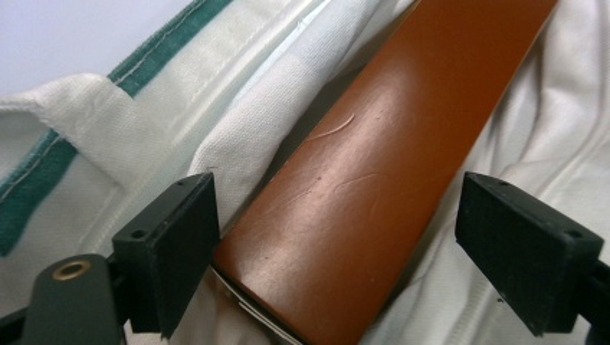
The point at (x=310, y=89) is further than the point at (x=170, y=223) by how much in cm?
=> Roughly 5.2 centimeters.
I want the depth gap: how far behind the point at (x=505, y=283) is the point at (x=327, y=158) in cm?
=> Roughly 2.8 centimeters.
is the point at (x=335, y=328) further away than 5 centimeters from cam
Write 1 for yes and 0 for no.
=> 1
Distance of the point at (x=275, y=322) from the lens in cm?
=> Roughly 8.8 centimeters.
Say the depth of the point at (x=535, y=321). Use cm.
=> Roughly 6.6 centimeters.
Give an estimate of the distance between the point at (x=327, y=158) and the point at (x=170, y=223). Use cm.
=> Roughly 5.4 centimeters.
